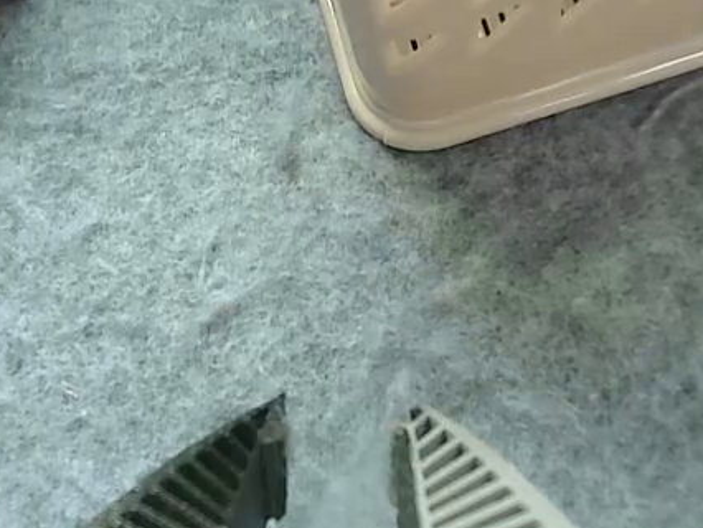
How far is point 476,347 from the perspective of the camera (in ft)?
0.506

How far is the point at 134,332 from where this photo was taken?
6.63 inches

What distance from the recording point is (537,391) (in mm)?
149

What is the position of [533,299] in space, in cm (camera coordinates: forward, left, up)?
(15.5, -3.8, -0.7)

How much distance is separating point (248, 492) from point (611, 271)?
3.47 inches

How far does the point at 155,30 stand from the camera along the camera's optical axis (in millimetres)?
195

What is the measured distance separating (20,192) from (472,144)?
0.112m

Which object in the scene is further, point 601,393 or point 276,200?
point 276,200

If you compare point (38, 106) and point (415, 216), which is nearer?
point (415, 216)

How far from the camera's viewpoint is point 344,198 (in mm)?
170

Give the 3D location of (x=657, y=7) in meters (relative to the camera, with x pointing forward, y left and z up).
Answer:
(0.146, -0.057, 0.048)

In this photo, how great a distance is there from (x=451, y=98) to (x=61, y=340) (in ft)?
0.339

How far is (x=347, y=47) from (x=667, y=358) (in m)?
0.098

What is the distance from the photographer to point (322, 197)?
171 millimetres

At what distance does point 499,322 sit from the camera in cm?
15.5

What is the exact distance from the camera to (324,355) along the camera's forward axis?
0.522 ft

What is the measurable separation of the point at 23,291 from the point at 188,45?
2.91 inches

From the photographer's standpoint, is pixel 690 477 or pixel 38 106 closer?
pixel 690 477

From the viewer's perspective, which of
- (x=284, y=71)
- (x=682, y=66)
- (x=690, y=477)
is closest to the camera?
(x=690, y=477)

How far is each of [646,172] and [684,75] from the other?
0.94 inches

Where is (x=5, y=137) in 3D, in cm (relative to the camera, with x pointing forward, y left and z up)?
(19.2, 8.9, 3.3)

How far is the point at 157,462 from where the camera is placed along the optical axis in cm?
15.8

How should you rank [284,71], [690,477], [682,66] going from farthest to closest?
[284,71] > [682,66] > [690,477]
